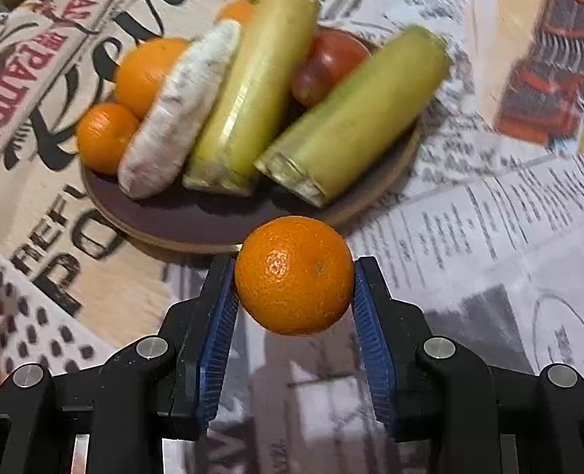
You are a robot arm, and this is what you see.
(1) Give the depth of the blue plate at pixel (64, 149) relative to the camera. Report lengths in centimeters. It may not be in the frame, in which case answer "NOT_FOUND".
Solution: NOT_FOUND
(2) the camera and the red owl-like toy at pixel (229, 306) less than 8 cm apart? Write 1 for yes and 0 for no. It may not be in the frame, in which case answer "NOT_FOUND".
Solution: NOT_FOUND
